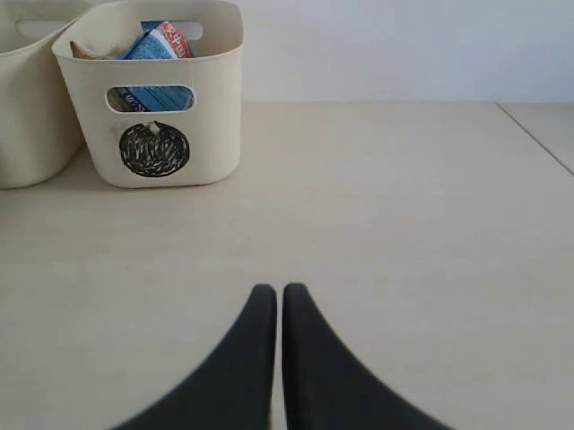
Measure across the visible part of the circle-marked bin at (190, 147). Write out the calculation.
Physical size ≈ 15.7 cm
Edges: (70, 94), (240, 94)
Size in pixels = 240 - 70 = 170 px
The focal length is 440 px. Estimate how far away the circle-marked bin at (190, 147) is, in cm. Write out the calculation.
Depth = focal length × physical size / size in pixels = 440 × 15.7 / 170 = 40.6 cm
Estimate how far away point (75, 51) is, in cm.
45.0
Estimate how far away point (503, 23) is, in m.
0.597
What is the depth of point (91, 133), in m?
0.432
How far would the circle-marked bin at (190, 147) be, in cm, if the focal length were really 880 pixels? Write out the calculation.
Depth = focal length × physical size / size in pixels = 880 × 15.7 / 170 = 81.3 cm
